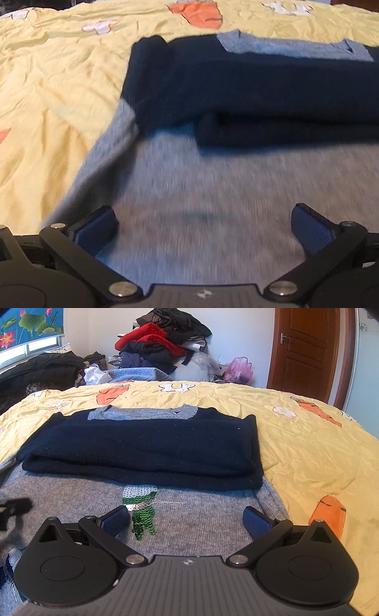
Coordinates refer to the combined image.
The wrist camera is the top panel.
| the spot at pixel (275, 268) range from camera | 122 millimeters |
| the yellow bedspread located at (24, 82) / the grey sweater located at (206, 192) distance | 261 millimeters |
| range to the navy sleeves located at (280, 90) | 202 millimeters |
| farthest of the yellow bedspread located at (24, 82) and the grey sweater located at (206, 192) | the yellow bedspread |
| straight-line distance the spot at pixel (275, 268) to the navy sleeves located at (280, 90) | 136 millimeters |
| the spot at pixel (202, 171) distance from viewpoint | 169 millimeters |
